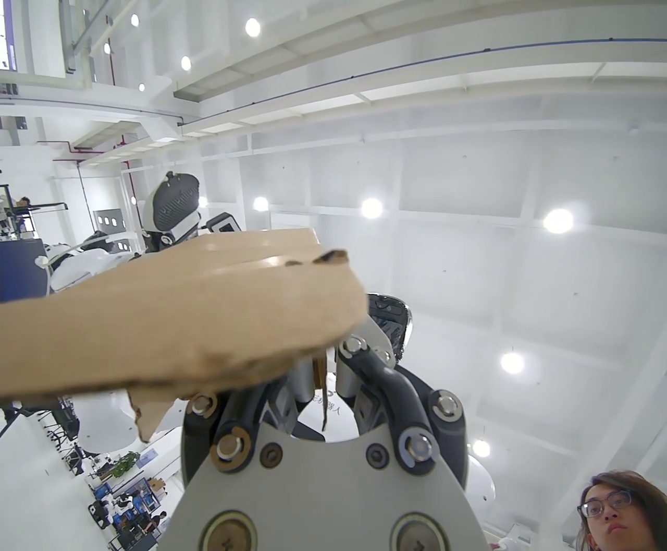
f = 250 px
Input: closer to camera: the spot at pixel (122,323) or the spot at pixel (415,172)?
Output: spot at pixel (122,323)
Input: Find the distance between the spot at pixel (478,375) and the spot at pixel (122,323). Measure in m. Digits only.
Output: 6.63
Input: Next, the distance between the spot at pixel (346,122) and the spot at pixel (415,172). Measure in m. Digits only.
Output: 1.90
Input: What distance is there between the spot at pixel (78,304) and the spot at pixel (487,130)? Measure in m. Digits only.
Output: 6.24
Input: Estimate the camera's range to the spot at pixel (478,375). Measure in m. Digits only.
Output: 5.36
